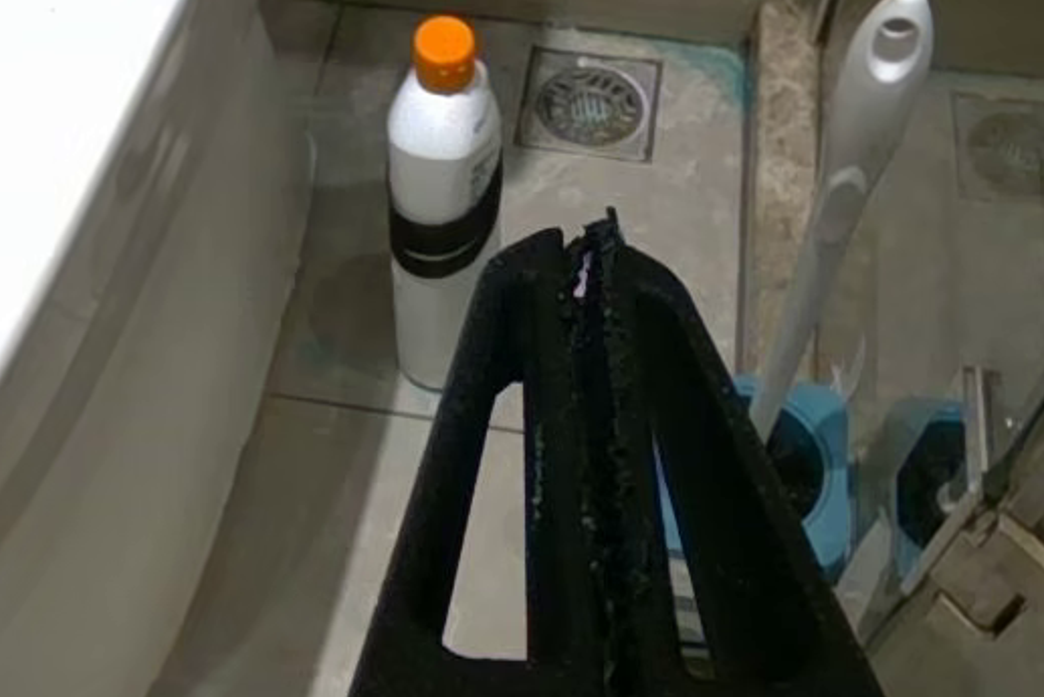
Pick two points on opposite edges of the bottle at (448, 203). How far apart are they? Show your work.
Real span ≈ 6.1 cm
Edges: (390, 203), (499, 203)
Apparent span = 499 - 390 = 109 px
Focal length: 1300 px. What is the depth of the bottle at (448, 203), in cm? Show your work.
Distance = focal length × real span / apparent span = 1300 × 6.1 / 109 = 72.8 cm
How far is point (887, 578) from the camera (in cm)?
56.1
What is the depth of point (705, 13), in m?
1.013
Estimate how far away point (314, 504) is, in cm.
79.9
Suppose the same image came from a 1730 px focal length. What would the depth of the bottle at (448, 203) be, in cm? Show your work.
Distance = focal length × real span / apparent span = 1730 × 6.1 / 109 = 96.8 cm
